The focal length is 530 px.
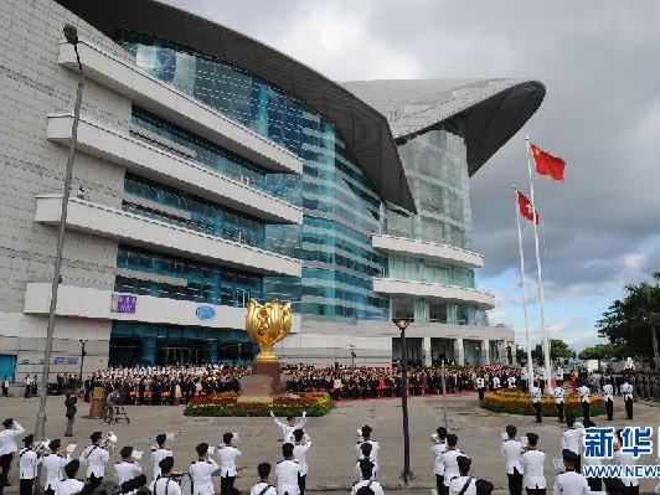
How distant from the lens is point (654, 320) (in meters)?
58.7

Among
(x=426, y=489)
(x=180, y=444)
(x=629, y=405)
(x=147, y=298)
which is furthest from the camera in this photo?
(x=147, y=298)

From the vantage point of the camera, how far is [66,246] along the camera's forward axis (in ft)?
134

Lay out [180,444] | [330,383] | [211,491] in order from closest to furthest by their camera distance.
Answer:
[211,491]
[180,444]
[330,383]

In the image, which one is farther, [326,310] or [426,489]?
[326,310]

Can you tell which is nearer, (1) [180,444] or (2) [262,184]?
(1) [180,444]

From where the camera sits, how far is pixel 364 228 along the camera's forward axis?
73103mm

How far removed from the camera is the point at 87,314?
40273mm

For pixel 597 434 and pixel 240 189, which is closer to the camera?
pixel 597 434

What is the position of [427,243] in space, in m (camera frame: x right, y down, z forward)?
(14.51, -0.56, 78.52)

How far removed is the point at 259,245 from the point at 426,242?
2855 centimetres

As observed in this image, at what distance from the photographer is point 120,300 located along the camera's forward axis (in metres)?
42.5

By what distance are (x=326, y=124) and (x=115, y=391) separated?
49.0 m

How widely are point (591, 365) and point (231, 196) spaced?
175 ft

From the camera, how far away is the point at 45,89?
40623 mm

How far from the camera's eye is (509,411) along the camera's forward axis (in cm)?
2618

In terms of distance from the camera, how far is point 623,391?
23.3 metres

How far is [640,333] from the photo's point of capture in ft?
220

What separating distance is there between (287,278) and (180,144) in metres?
19.5

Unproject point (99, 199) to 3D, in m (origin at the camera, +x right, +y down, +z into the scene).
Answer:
(-18.82, -3.96, 43.72)

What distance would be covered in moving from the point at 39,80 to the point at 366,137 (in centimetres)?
4085

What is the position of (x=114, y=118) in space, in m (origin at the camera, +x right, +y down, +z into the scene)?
(-18.45, -11.07, 45.81)

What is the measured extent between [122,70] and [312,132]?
26476mm
